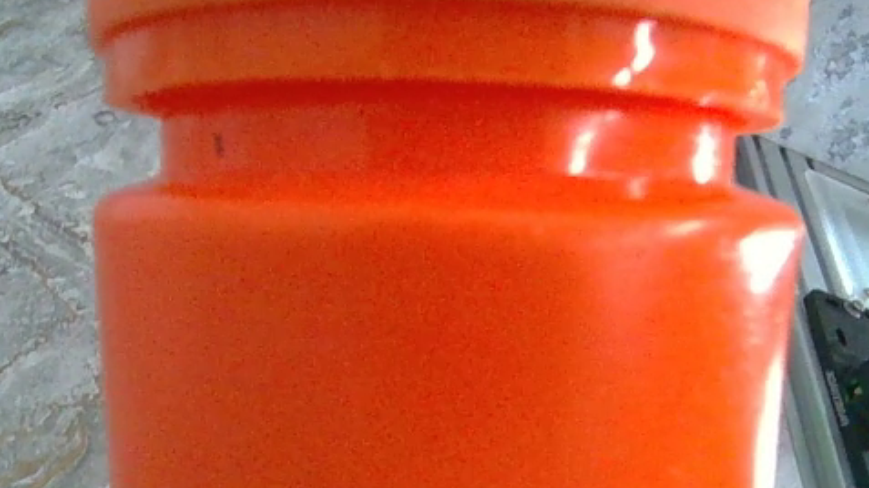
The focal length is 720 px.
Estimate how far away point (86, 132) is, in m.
0.390
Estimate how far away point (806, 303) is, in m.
0.522
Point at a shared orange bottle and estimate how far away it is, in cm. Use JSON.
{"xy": [445, 290], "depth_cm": 4.5}
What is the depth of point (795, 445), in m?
0.424
